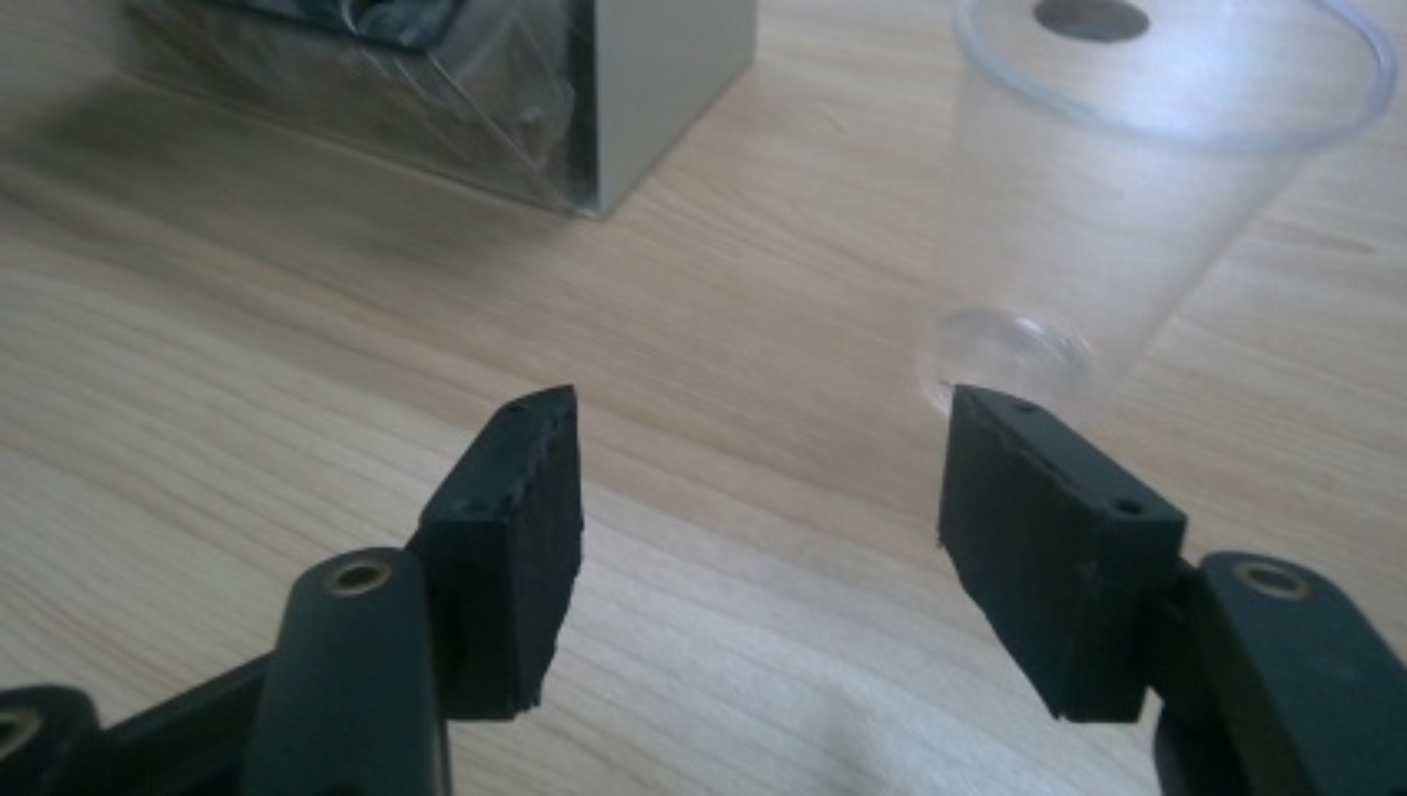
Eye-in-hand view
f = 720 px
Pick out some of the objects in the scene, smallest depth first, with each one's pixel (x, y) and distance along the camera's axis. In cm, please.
- clear plastic cup: [1103, 157], 11.8 cm
- gray box: [555, 104], 21.4 cm

